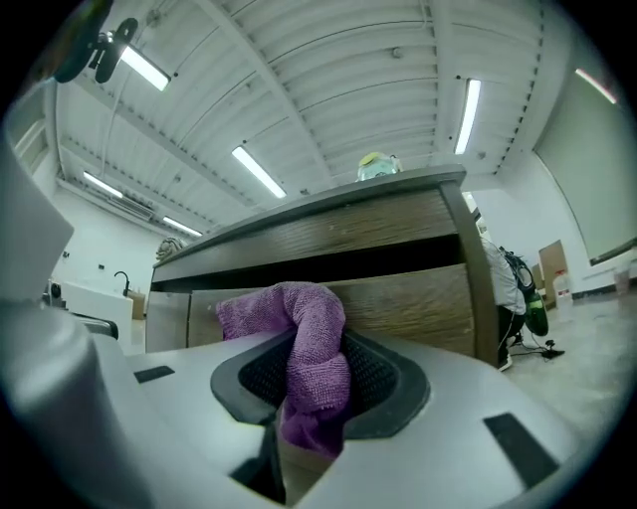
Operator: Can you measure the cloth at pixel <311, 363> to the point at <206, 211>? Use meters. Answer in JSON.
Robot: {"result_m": 4.465}
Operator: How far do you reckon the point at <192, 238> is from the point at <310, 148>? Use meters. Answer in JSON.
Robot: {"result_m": 4.597}
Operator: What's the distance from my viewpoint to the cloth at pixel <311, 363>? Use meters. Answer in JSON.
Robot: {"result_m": 0.077}
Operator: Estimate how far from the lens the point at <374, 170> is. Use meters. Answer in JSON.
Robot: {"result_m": 0.256}
